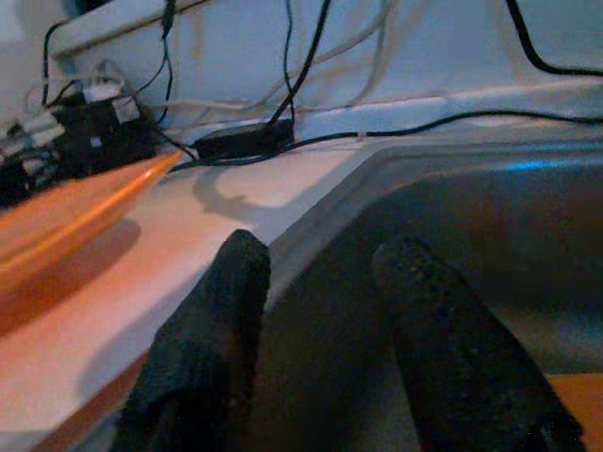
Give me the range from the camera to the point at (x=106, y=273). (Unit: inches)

11.0

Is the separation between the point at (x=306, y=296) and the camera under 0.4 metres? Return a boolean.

True

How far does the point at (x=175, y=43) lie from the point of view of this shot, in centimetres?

53.7

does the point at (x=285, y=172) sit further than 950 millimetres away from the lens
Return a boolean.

False

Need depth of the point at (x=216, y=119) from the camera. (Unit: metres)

0.560

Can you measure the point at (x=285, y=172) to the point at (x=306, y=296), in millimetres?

198

